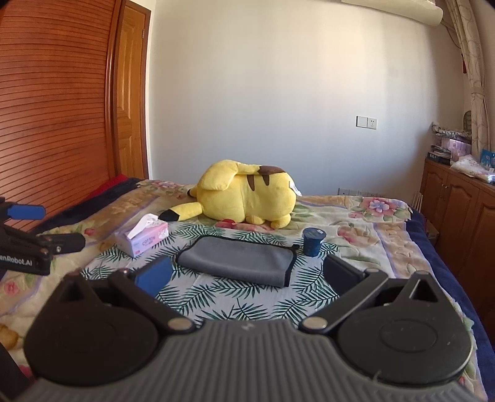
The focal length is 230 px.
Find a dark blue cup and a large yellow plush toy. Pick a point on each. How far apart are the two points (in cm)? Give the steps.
Dark blue cup: at (313, 236), depth ≈ 60.1 cm
Large yellow plush toy: at (238, 191), depth ≈ 82.7 cm
Difference across the image ≈ 25.2 cm
Depth difference = 82.7 - 60.1 = 22.6 cm
Distance = √(difference across the image² + depth difference²) = √(25.2² + 22.6²) = 33.8 cm
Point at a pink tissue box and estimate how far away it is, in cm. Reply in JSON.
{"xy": [135, 246], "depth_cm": 55.7}
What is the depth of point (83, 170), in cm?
81.7
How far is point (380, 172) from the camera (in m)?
1.58
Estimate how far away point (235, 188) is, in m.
0.83
